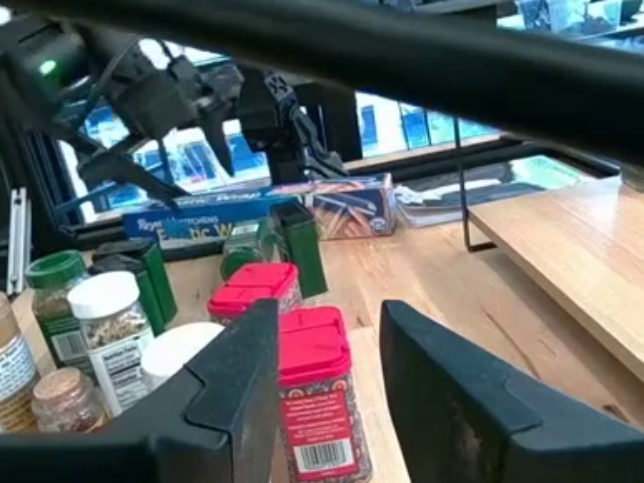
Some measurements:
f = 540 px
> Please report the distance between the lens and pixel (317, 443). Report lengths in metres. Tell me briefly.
The range from the camera to pixel (317, 443) is 0.286 m.
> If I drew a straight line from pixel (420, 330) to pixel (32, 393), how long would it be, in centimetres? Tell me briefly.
The Euclidean distance from pixel (420, 330) to pixel (32, 393) measures 32.1 cm.
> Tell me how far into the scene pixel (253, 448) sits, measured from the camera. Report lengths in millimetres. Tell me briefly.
The range from the camera to pixel (253, 448) is 73 mm.
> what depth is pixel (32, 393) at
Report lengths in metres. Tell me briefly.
From the lens, pixel (32, 393) is about 0.328 m away.
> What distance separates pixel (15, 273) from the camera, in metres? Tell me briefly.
The depth of pixel (15, 273) is 0.666 m.
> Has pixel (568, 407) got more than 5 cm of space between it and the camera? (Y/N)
Y.
